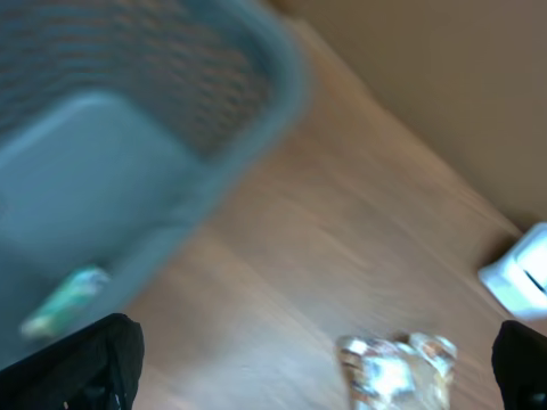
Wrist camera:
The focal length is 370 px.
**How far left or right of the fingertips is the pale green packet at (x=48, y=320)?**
Left by 28.4 cm.

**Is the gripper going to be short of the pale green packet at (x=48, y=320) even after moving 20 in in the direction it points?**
No.

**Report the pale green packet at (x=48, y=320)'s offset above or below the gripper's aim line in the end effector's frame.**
Down by 20.9 cm.

